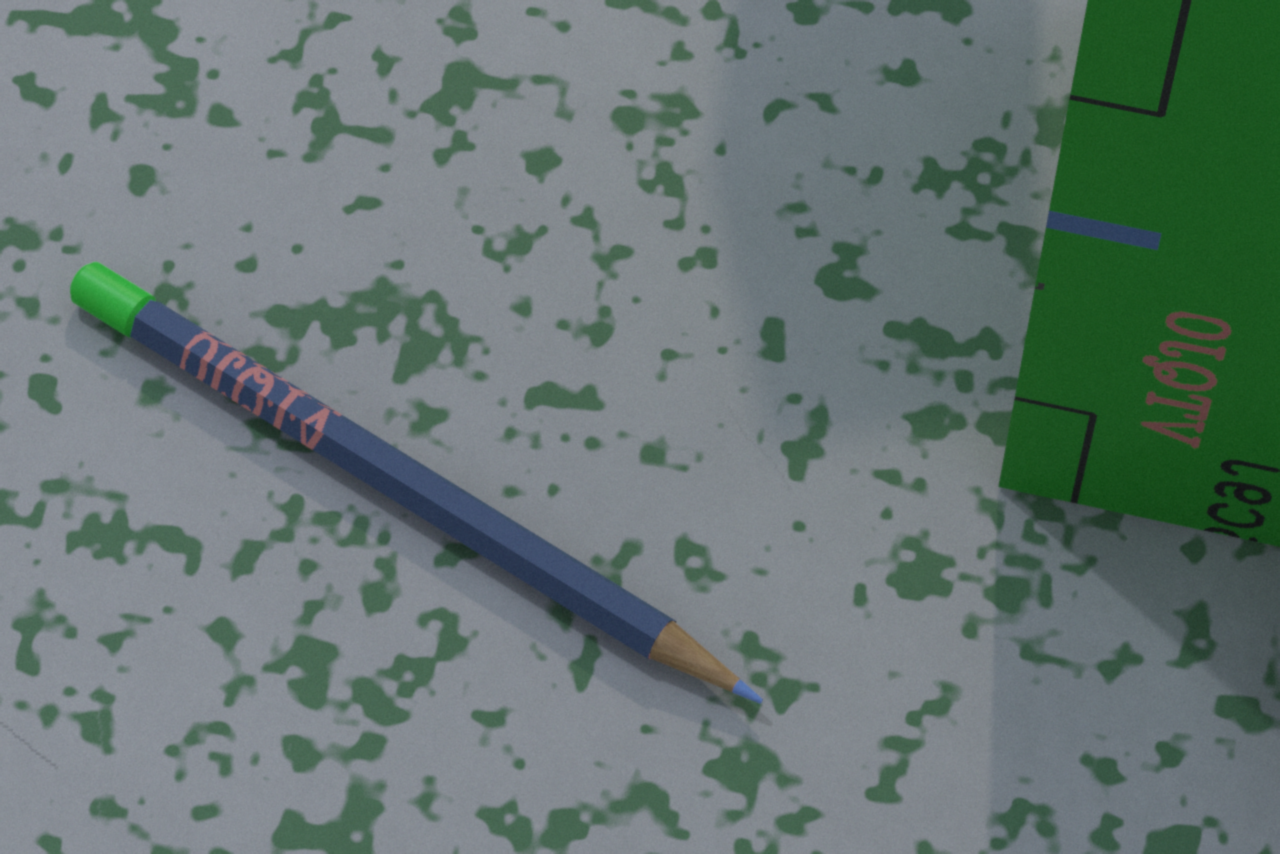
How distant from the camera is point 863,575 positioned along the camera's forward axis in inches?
20.73

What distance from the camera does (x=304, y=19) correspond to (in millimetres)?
582

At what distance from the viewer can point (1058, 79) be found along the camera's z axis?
0.575 meters

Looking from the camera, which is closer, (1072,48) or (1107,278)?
(1107,278)

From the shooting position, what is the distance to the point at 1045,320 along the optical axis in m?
0.489

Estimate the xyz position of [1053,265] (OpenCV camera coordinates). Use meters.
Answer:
(0.059, -0.023, 0.477)

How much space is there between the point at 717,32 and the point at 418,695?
0.445 ft

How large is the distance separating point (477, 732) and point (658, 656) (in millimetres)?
30

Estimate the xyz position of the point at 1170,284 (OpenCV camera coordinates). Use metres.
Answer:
(0.075, -0.020, 0.474)

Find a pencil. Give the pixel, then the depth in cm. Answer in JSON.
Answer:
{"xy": [398, 476], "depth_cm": 52.7}

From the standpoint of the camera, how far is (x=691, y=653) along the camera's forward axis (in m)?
0.512

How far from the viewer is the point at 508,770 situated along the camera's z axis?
510mm

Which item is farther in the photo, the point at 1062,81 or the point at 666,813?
the point at 1062,81

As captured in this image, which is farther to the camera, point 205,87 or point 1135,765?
point 205,87

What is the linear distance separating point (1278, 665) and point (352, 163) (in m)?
0.175

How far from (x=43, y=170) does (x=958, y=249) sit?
154 millimetres

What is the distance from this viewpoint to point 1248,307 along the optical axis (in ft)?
1.555

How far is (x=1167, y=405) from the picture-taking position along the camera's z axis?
501mm
